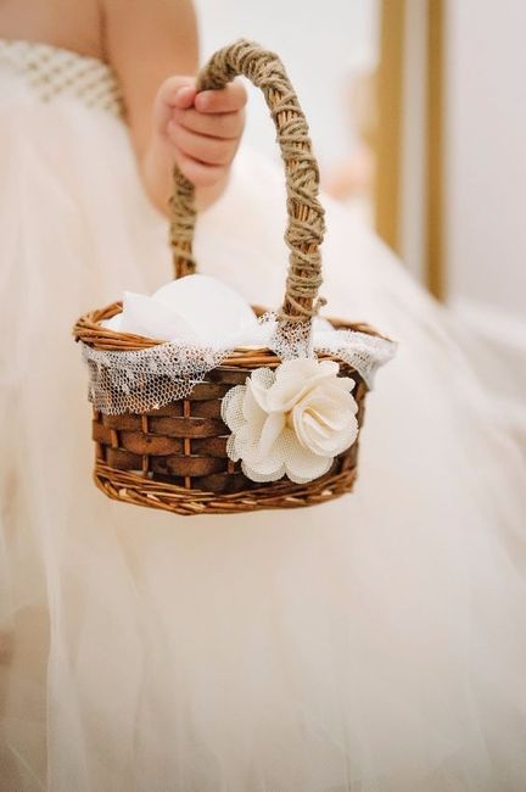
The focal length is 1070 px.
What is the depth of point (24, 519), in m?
0.643
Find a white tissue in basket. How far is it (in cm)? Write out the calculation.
Location: (189, 313)
Endpoints: (104, 322), (255, 316)
Span in the image = sqrt((255 - 104)^2 + (322 - 316)^2) = 151 px
True span: about 8.9 cm
Depth = focal length * true span / span in the image = 1070 * 8.9 / 151 = 63.1 cm
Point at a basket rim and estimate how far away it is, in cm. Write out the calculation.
Location: (136, 341)
Endpoints: (73, 334), (390, 339)
Span in the image = sqrt((390 - 73)^2 + (339 - 334)^2) = 317 px
True span: about 17.4 cm
Depth = focal length * true span / span in the image = 1070 * 17.4 / 317 = 58.7 cm
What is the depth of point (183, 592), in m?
0.642
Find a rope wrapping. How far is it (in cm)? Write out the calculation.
Location: (294, 176)
Endpoints: (242, 39), (289, 322)
Span in the image = sqrt((289 - 242)^2 + (322 - 39)^2) = 287 px
True span: about 16.0 cm
Depth = focal length * true span / span in the image = 1070 * 16.0 / 287 = 59.7 cm
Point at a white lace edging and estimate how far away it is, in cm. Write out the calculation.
Location: (195, 364)
Endpoints: (90, 381), (395, 342)
Span in the image = sqrt((395 - 90)^2 + (381 - 342)^2) = 307 px
True span: about 16.9 cm
Depth = focal length * true span / span in the image = 1070 * 16.9 / 307 = 58.9 cm
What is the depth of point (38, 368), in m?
0.671
